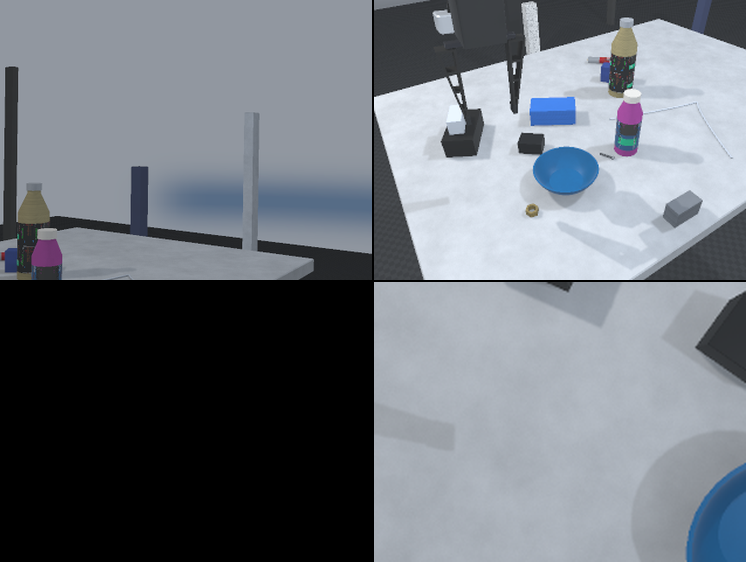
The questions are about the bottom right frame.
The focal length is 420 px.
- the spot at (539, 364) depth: 267 mm.
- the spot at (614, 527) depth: 275 mm.
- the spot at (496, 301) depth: 265 mm.
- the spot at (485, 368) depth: 270 mm.
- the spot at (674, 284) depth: 258 mm.
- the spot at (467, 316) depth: 267 mm.
